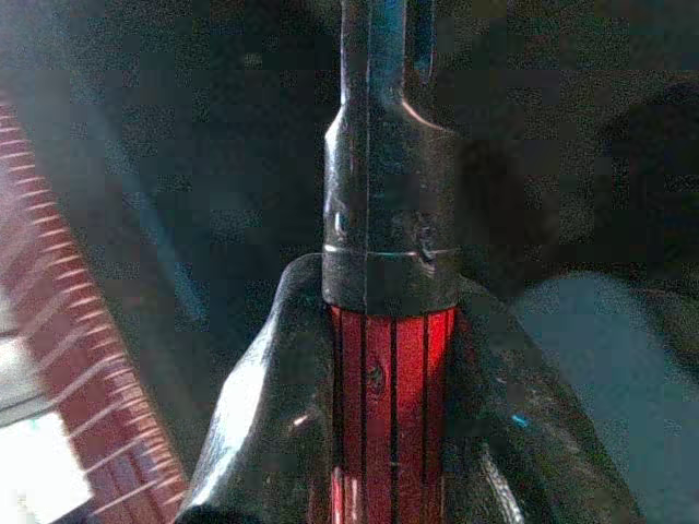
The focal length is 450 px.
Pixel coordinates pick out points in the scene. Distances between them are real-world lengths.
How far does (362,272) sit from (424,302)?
1.0 centimetres

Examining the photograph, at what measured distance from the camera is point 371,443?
0.234 feet

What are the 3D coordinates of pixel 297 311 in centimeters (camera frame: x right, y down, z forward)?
(-0.9, 0.8, 7.0)

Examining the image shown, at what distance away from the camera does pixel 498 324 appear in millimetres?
68

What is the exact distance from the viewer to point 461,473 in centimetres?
6.3

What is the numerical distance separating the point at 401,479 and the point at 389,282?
33 millimetres

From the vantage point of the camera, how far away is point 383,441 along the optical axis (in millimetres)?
71

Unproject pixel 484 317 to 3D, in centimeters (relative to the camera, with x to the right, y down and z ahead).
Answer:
(2.0, 0.9, 6.9)

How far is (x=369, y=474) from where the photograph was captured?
0.240 ft

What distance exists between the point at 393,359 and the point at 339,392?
1.1 centimetres

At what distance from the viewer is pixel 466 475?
6.2 cm

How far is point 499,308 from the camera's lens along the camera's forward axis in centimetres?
7.2

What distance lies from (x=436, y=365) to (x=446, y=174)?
0.03 metres

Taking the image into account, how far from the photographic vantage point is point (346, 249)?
0.224 ft

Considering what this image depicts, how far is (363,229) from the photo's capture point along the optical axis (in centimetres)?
6.6

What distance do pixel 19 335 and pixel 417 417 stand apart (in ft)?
2.19

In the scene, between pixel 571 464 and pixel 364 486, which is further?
pixel 364 486

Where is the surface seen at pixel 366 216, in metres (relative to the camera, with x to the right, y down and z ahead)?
(0.002, -0.006, 0.065)

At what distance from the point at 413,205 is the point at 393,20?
2.5cm
